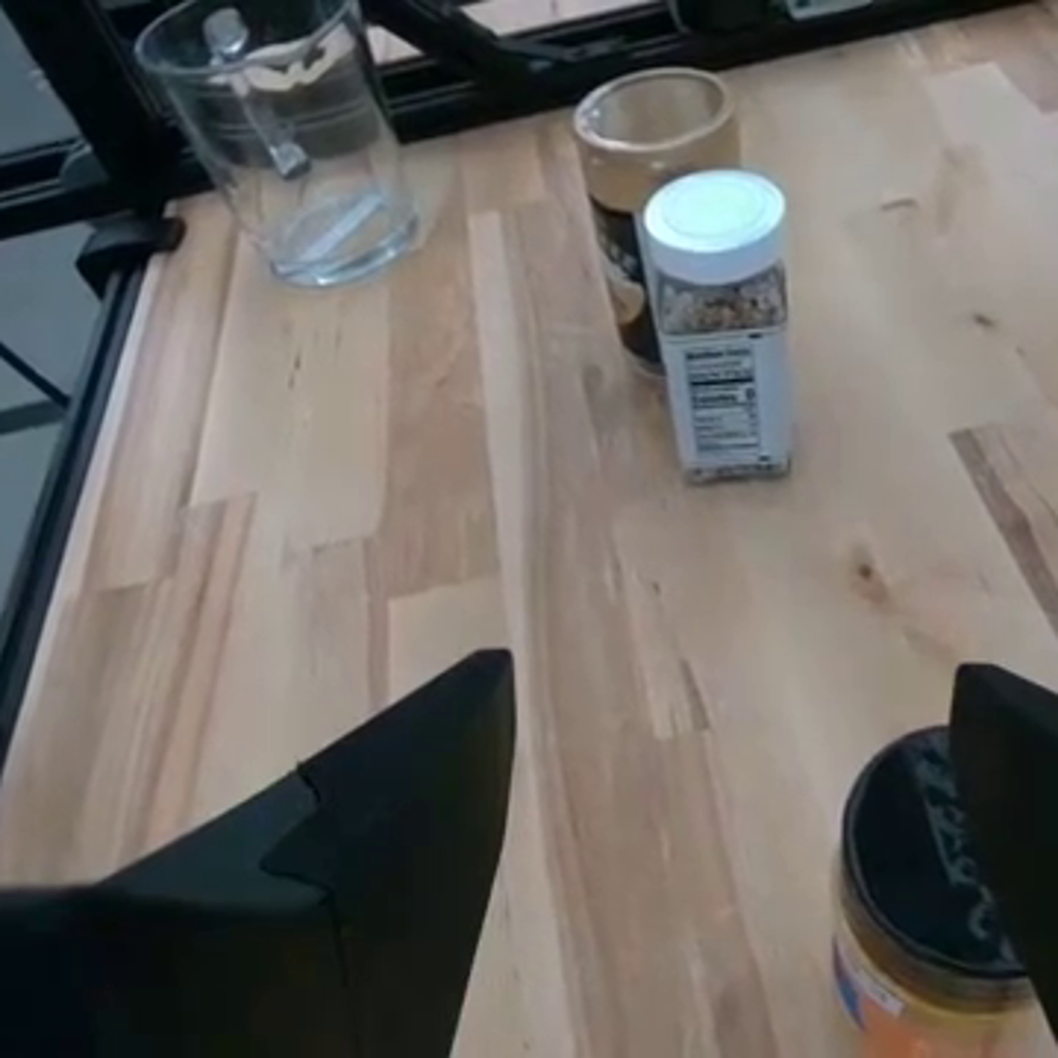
To slide the black lid toward the tan-lidded jar near (x=656, y=121), which way do I push it, left or right, from the camera's view?
=> left
If the black lid were stacked directly on top of the white-lidded jar near (x=715, y=210), which way would the black lid have to shift sideways in the image: right or left?
=> left
In a depth visualization where nearer surfaces are drawn brighter, which would appear brighter, the tan-lidded jar near (x=656, y=121) or the black lid?
=> the black lid
Gust hitting the white-lidded jar near (x=715, y=210) on its outward-facing side: would it move right or left in the photo?
=> left
Using the usual image convention with the origin at the top-left corner, which has a greater row index: the tan-lidded jar near (x=656, y=121) or the black lid?
=> the black lid
Assuming the black lid and the tan-lidded jar near (x=656, y=121) were identical in real size, which would cover more pixels, the tan-lidded jar near (x=656, y=121) or the black lid?
=> the black lid
